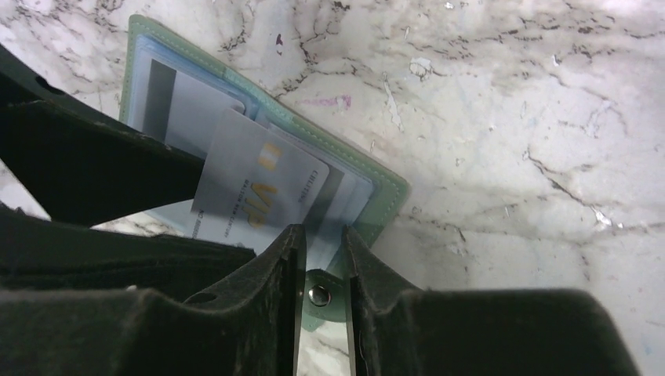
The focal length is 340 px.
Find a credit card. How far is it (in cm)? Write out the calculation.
Position in the image: (262, 176)
Endpoints: (203, 169), (304, 219)
Size in pixels = √((304 - 203)² + (219 - 169)²) = 113 px
Real size ≈ 5.4 cm
Depth = focal length × real size / size in pixels = 340 × 5.4 / 113 = 16.2 cm
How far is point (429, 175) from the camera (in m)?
0.135
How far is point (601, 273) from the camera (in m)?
0.120
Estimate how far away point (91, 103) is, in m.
0.213
